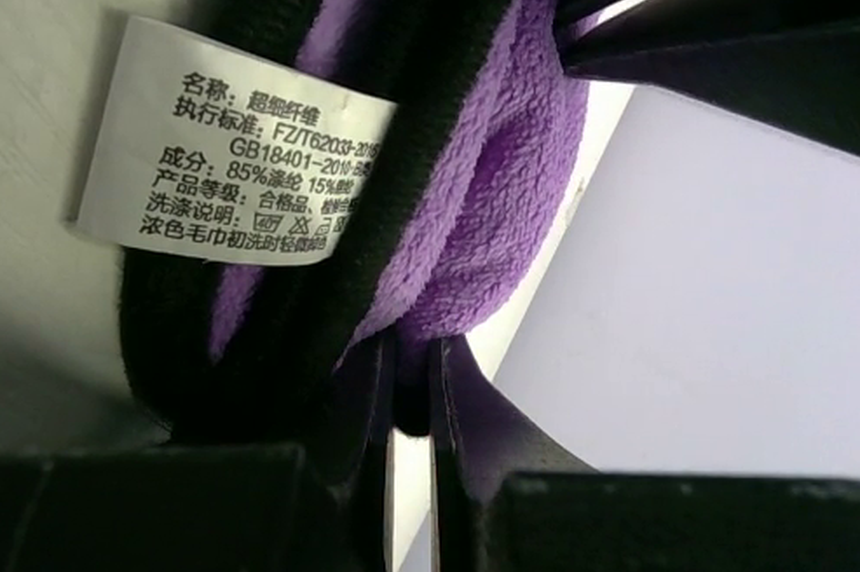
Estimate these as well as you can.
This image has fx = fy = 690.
How long is a straight line from the fingertips to the white tag? -> 0.086 meters.
